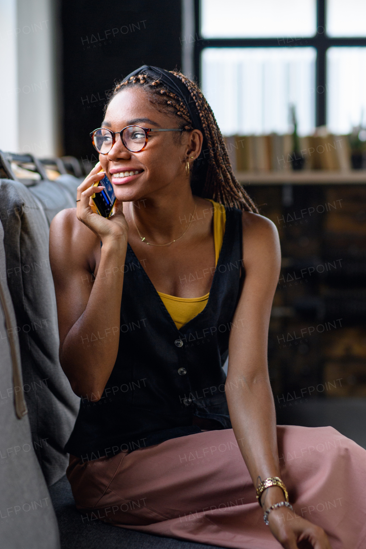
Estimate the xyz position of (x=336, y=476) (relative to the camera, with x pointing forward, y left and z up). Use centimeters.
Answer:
(110, -25, -33)

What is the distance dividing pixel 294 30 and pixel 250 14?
282 millimetres

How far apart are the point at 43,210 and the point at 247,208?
1.57 feet

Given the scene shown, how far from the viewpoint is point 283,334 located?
3604mm

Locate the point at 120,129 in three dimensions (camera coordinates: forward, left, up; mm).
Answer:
(1280, 123, 287)

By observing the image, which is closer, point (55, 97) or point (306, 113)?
point (55, 97)

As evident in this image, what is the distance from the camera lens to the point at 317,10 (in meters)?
3.81

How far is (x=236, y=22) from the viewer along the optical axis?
3859mm

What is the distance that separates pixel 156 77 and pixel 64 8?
2327mm

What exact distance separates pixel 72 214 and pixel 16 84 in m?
1.72

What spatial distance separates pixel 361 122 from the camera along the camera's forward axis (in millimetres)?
3569

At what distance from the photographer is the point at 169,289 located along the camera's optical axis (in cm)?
135

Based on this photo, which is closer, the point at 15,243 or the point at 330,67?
the point at 15,243

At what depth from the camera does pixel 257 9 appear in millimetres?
3843

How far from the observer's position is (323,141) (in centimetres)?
348

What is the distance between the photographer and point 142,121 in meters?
1.27

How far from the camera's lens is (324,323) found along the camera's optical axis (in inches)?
141

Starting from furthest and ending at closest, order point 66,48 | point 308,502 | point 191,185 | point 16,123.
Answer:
point 66,48 > point 16,123 > point 191,185 > point 308,502

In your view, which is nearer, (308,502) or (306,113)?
(308,502)

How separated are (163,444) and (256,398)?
0.64 ft

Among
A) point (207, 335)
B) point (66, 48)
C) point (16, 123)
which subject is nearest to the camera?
point (207, 335)

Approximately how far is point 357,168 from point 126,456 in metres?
2.66

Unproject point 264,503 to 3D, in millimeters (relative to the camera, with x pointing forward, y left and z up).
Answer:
(1080, -132, -373)
